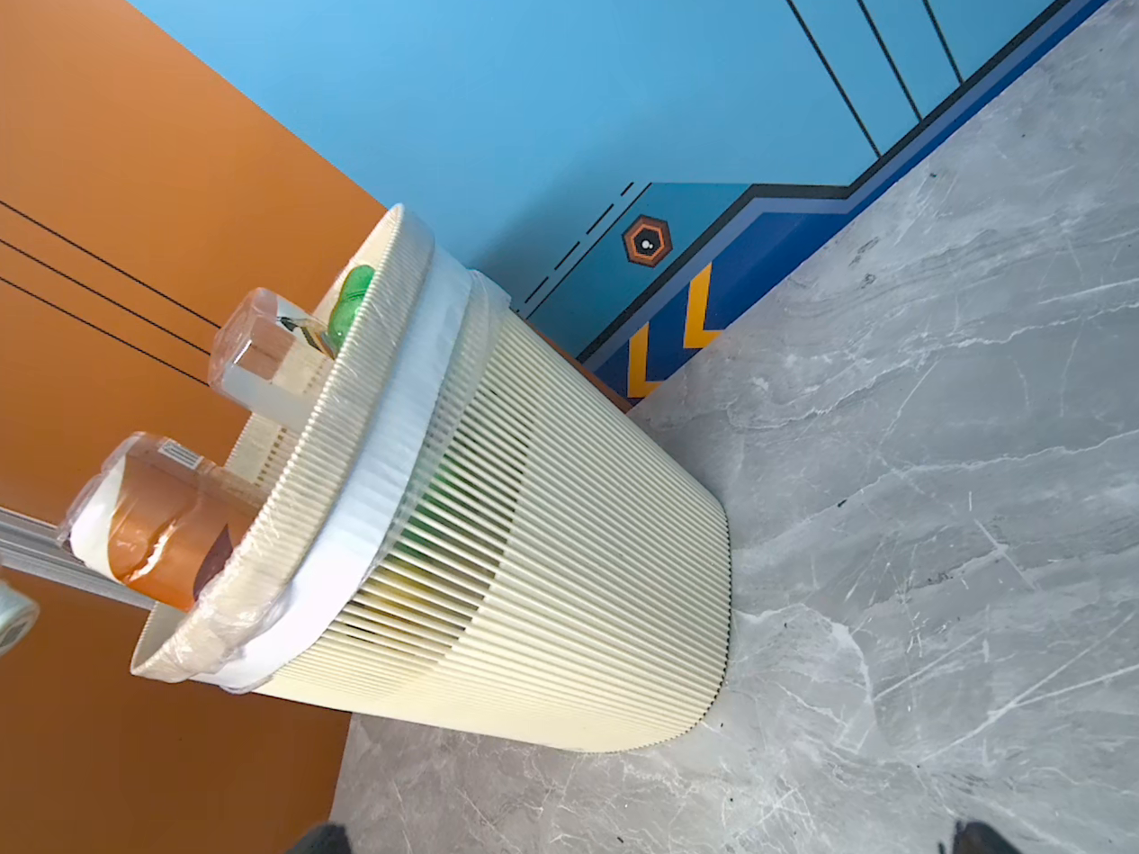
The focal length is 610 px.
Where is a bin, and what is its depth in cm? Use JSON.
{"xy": [479, 567], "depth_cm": 29.2}
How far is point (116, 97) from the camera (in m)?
0.440
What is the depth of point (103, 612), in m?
0.762
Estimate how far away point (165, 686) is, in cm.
77.1
